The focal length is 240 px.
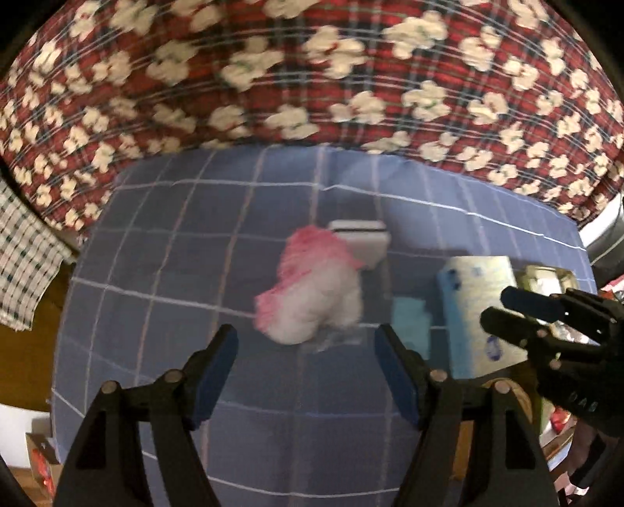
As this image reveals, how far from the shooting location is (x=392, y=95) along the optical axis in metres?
0.249

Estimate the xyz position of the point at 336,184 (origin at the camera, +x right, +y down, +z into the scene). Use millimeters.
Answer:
(43, -116, 325)

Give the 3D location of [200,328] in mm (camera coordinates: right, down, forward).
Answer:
(-111, 65, 227)

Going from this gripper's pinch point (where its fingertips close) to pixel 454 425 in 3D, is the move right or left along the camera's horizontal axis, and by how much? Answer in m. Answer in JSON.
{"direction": "right", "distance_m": 0.043}

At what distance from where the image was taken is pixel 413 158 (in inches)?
14.34

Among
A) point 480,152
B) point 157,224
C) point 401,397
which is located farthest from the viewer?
point 480,152

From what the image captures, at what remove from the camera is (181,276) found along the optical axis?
0.252 meters

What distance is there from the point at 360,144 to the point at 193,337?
365 millimetres

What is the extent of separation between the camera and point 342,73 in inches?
8.88

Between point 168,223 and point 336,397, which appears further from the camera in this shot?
point 168,223

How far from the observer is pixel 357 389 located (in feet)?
0.683

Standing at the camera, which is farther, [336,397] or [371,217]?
[371,217]

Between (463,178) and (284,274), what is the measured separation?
1.317ft

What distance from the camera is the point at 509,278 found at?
0.206m

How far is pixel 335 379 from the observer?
0.212 metres

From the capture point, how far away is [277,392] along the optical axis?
8.03 inches

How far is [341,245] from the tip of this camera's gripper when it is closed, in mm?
73

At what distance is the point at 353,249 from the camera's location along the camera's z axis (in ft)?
0.751

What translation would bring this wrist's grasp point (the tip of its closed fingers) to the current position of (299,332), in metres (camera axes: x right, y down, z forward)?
(-0.006, 0.022, 0.069)

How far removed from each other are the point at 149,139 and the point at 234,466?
1.687 feet

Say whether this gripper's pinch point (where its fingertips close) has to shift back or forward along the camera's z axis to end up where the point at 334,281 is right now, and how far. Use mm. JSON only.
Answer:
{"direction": "forward", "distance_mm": 49}

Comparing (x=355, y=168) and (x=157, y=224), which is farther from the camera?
(x=355, y=168)

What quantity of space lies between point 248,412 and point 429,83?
44.3 centimetres

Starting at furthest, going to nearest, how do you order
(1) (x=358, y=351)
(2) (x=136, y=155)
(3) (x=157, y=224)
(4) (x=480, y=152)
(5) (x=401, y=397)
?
(2) (x=136, y=155) → (4) (x=480, y=152) → (3) (x=157, y=224) → (1) (x=358, y=351) → (5) (x=401, y=397)

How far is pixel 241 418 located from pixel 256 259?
0.560 feet

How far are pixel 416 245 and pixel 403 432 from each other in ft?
0.742

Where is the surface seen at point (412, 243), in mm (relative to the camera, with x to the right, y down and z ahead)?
(137, -30, 288)
